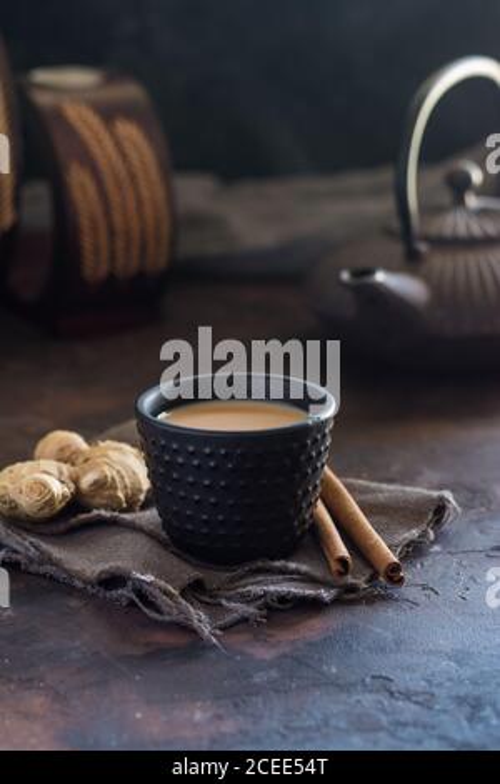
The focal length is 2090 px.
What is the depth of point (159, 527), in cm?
87.1
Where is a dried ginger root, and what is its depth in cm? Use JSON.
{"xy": [112, 477], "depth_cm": 89.1}
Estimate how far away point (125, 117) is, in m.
1.249
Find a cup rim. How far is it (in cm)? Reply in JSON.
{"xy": [240, 434], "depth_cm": 82.5}
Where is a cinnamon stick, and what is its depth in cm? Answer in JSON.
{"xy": [360, 529], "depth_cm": 86.5}
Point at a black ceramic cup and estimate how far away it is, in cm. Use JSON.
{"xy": [237, 474], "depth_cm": 83.1}
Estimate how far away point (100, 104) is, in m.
1.239
